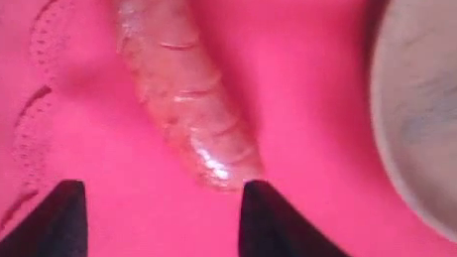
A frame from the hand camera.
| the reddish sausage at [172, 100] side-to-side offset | Right 0.003 metres. |
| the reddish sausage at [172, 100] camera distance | 0.161 metres. |
